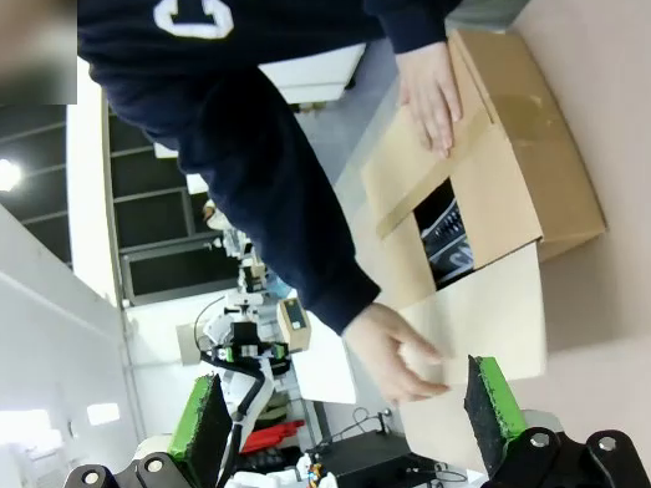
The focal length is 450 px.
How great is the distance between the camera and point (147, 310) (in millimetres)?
4996

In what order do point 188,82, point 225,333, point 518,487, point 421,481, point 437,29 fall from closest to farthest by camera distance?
point 518,487
point 437,29
point 188,82
point 225,333
point 421,481

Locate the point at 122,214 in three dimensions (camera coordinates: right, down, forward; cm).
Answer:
(-243.7, -37.6, 509.0)

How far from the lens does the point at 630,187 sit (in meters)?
0.37

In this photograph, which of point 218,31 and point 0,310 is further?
point 0,310

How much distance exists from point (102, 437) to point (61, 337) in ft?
3.31

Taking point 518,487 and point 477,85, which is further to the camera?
point 477,85

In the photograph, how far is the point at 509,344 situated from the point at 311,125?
3677mm

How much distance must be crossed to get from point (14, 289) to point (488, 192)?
323.4 cm

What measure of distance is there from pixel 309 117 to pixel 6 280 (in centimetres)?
279.7

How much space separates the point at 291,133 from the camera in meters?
0.57

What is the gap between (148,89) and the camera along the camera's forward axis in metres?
0.51

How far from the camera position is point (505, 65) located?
44.7 centimetres

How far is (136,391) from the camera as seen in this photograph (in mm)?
4779

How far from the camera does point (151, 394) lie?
4808mm

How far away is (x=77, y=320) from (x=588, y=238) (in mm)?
4165

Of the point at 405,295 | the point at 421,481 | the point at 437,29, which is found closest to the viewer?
the point at 437,29

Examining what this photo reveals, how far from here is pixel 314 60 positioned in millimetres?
2552

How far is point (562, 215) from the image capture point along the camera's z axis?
403 mm

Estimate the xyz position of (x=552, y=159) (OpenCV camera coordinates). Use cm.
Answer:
(23.1, -8.9, 42.1)

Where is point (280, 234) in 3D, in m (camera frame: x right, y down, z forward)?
(-0.055, -0.012, 0.553)

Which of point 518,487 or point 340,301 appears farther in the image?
point 340,301

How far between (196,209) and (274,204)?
5.03 meters
